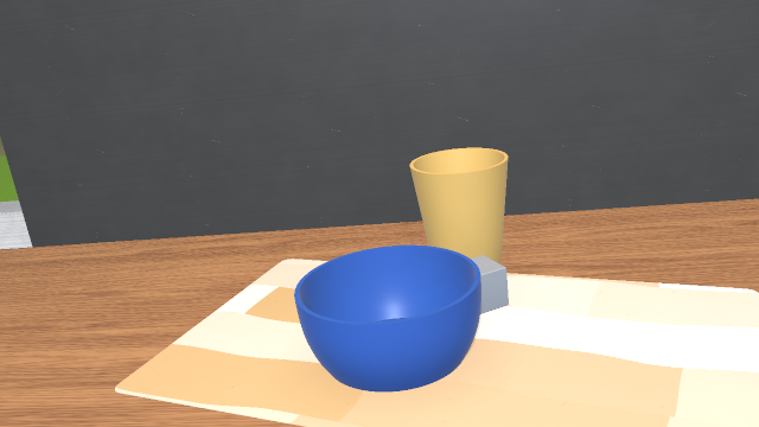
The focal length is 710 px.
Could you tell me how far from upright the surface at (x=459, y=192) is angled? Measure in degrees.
7°
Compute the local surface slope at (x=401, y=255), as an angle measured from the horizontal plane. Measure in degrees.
89°
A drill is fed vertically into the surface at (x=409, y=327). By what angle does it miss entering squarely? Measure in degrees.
89°
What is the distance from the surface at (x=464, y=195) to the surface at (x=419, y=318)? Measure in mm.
169 mm
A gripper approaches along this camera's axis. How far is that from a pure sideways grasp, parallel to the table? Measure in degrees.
18°
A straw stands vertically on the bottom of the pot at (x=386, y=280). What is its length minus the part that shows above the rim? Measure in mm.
56 mm
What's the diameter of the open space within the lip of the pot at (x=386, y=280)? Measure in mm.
126 mm
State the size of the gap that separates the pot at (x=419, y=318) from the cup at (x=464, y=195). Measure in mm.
50 mm
